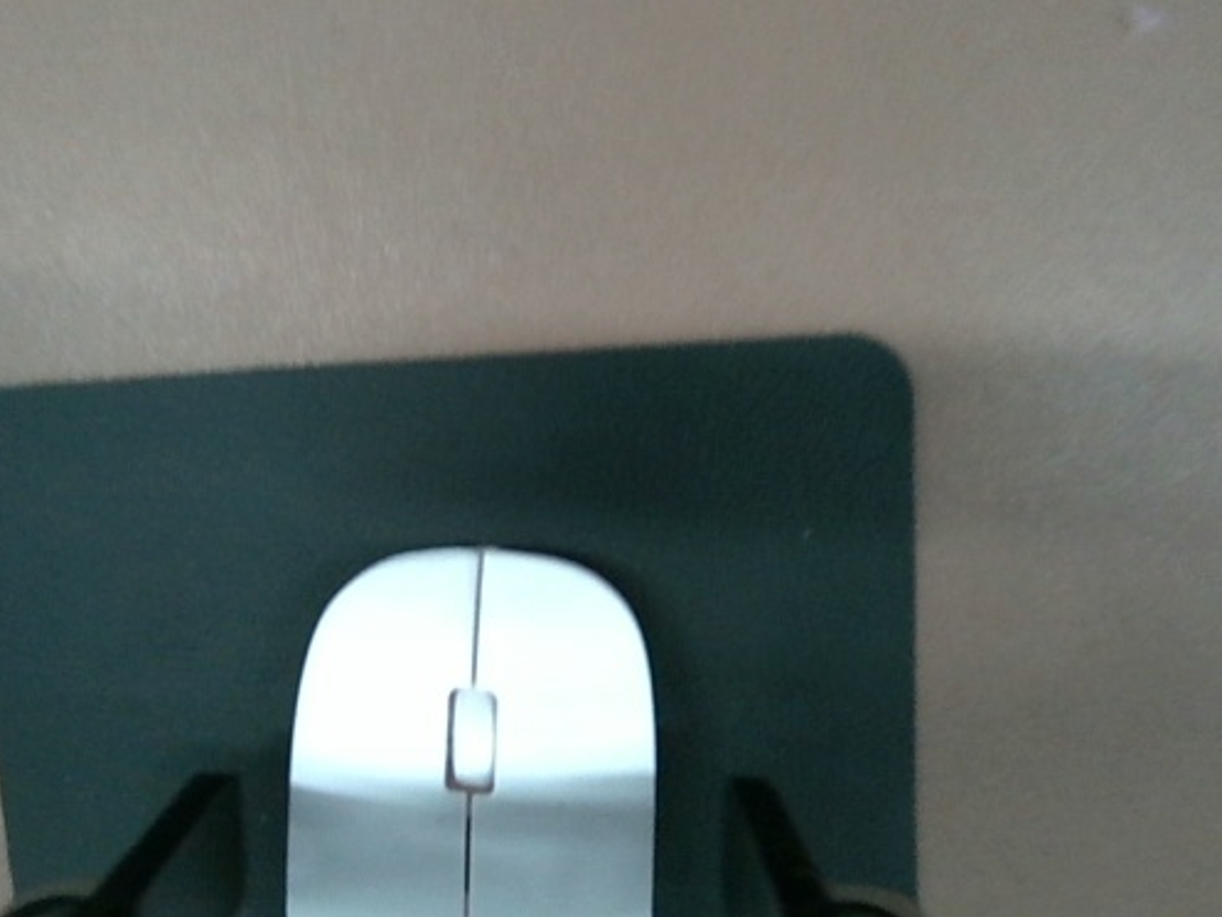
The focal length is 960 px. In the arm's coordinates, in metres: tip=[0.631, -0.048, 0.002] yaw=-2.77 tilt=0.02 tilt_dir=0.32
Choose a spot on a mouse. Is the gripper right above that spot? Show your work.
Mouse: at (468, 805)
Where the gripper would land: (481, 842)
Gap right in the picture ~ 0.000 m
Gap up in the picture ~ 0.014 m
Picture right, in the arm's axes = (cos(yaw), sin(yaw)) = (cos(-2.77), sin(-2.77)) = (-0.932, -0.363)
Picture up, in the arm's axes = (-sin(yaw), cos(yaw)) = (0.363, -0.932)
Move = gap right * picture right + gap up * picture up = 0.000 * (-0.932, -0.363) + 0.014 * (0.363, -0.932) = (0.005, -0.013) m
Goal = tip + move = (0.631, -0.048) + (0.005, -0.013) = (0.636, -0.061) m
Distance to move = sqrt(0.005**2 + (-0.013)**2) = 0.014 m
Lined up (within 0.02 m)? 0.014 < 0.02, so yes
